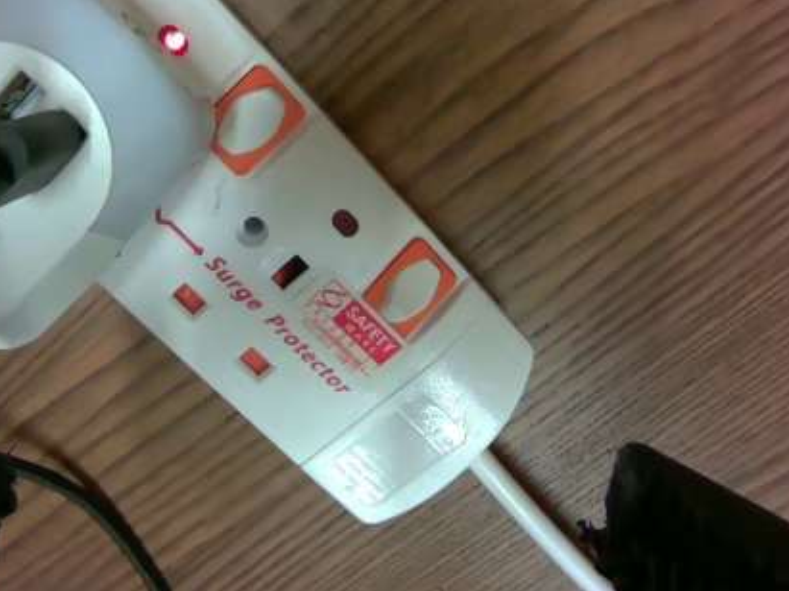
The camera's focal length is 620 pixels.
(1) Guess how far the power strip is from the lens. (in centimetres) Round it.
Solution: 14
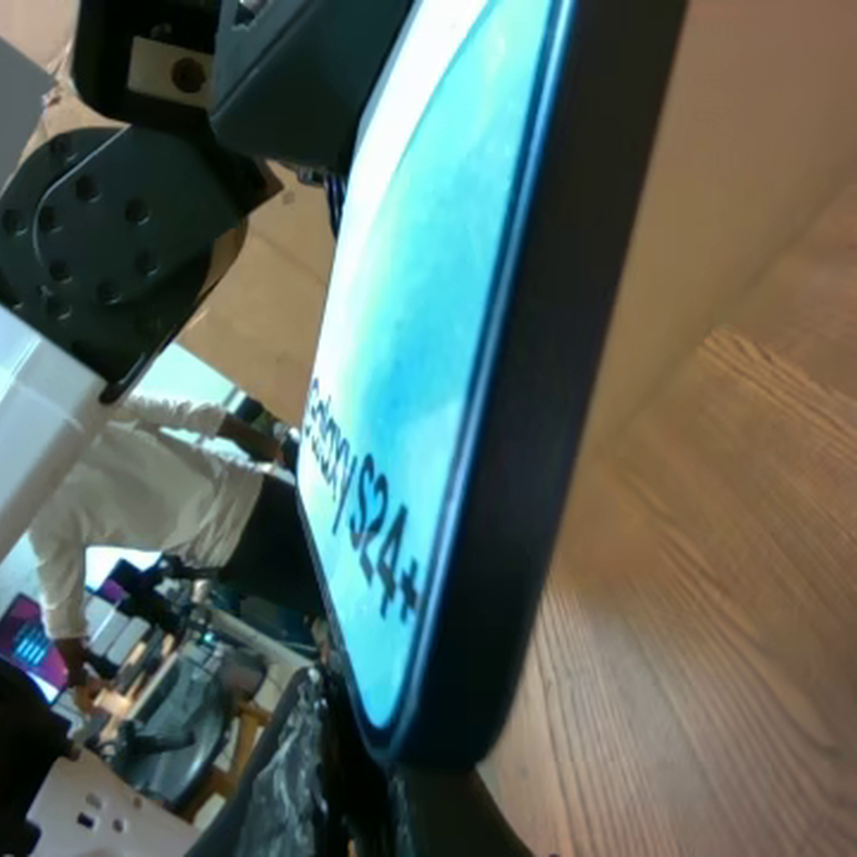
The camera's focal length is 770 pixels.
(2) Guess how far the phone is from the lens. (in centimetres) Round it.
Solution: 5
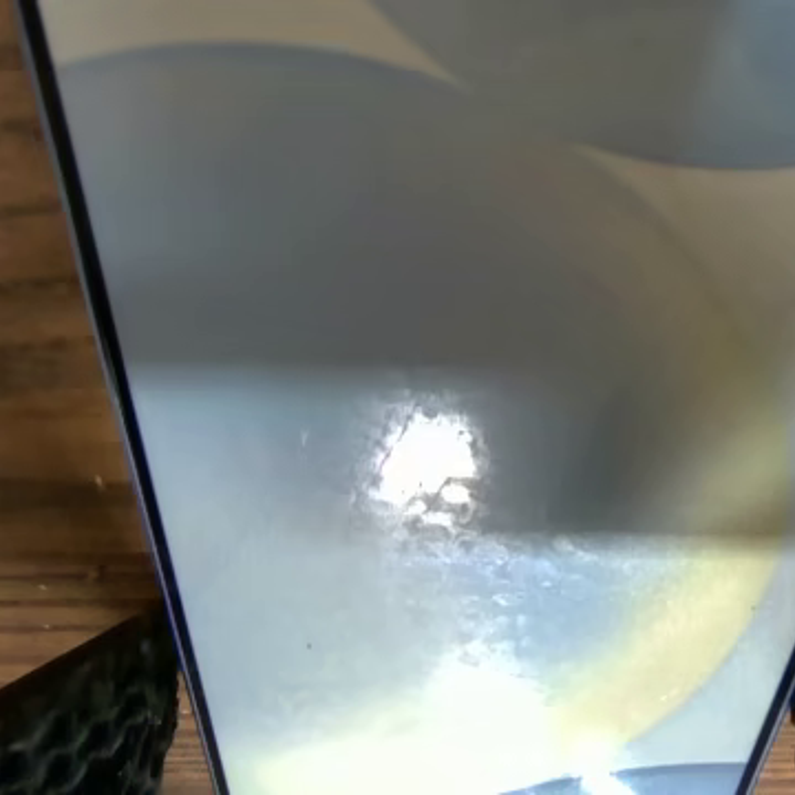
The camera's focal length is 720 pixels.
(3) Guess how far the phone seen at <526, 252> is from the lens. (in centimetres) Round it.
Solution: 7
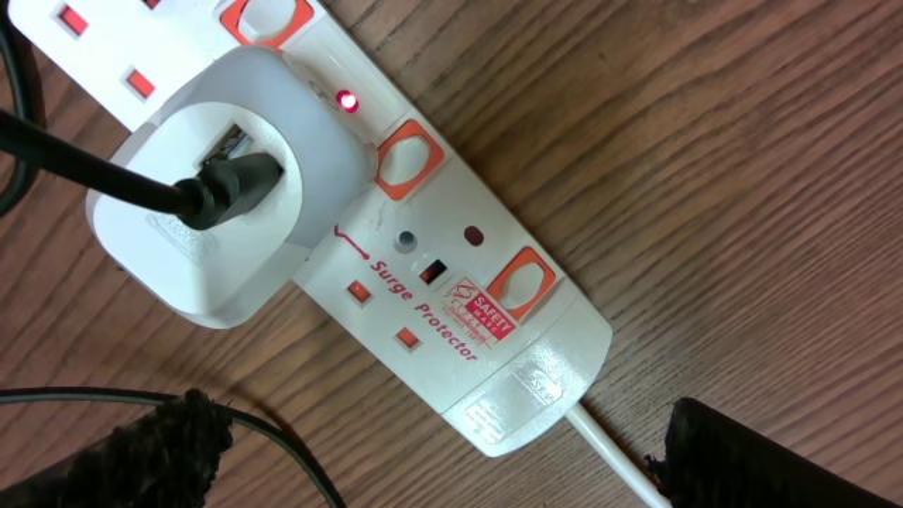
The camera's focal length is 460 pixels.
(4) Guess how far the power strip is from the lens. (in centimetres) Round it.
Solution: 14
